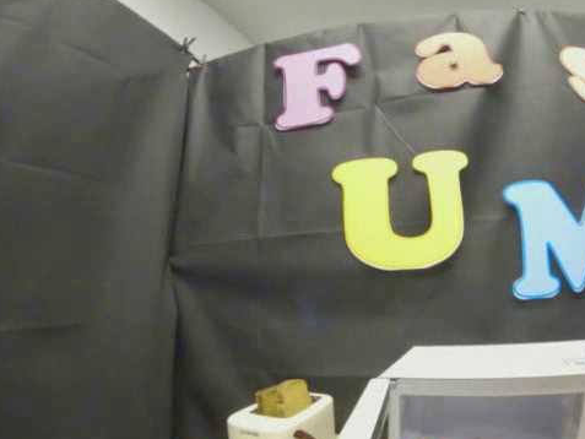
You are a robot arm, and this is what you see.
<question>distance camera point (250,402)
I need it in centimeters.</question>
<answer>95.4</answer>
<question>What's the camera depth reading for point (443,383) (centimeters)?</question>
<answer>46.5</answer>
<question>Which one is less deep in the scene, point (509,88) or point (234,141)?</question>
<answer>point (509,88)</answer>
